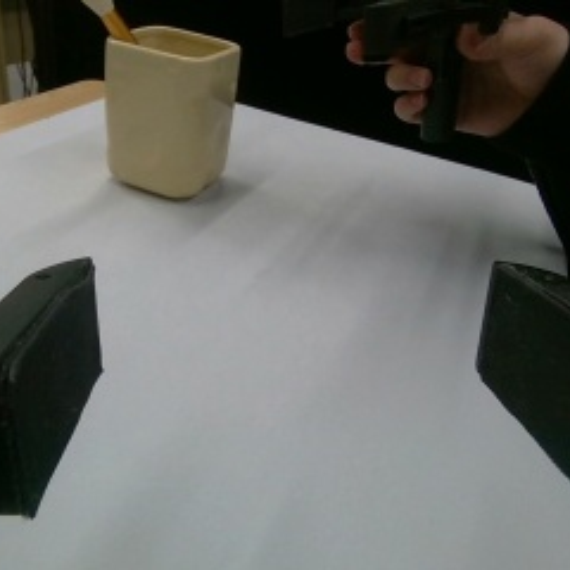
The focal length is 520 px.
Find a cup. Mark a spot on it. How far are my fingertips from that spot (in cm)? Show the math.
Where the fingertips would meet: pixel (283, 294), depth ≈ 11.2 cm
Cup: pixel (169, 112), depth ≈ 36.9 cm
Forward = object depth − fingertip depth = 36.9 − 11.2 = 25.7 cm
Right of the fingertips ≈ -5.9 cm
Down from the fingertips ≈ -12.6 cm
Total distance = √(forward² + right² + down²) = √(25.7² + (-5.9)² + (-12.6)²) = 29.2 cm
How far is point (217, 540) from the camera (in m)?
0.202
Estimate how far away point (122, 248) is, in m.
0.352
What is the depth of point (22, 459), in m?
0.068
